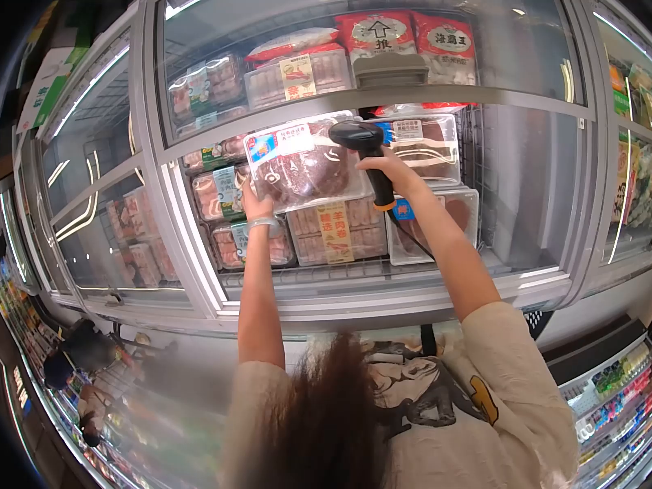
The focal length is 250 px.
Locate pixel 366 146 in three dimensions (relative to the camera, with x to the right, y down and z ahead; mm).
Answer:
(61, -153, 365)

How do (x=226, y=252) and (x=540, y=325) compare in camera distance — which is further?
(x=540, y=325)

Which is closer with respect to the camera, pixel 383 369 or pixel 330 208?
pixel 383 369

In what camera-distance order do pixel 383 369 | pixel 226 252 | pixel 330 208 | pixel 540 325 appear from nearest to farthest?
1. pixel 383 369
2. pixel 330 208
3. pixel 226 252
4. pixel 540 325

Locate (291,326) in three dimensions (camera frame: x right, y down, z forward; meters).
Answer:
(-0.066, 0.152, 0.450)

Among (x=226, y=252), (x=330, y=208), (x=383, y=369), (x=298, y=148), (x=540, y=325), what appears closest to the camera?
(x=383, y=369)

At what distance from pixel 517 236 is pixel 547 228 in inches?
4.65

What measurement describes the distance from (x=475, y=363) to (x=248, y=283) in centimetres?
33.3

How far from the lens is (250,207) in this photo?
1.463ft

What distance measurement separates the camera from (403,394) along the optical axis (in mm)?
238

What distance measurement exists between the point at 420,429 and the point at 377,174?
0.359 m

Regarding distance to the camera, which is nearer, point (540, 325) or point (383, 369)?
point (383, 369)

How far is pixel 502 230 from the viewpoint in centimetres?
51.3

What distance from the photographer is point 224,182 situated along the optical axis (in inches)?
23.63

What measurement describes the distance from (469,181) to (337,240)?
0.439 m

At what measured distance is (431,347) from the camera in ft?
1.222

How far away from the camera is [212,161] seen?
56.6cm

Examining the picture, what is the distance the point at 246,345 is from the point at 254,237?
0.175 metres

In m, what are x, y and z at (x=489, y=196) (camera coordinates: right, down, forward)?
(0.437, -0.131, 0.562)

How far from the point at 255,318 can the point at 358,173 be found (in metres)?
0.325

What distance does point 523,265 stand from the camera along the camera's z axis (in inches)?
17.73

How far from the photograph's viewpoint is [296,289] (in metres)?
0.630

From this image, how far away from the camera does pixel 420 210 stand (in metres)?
0.346
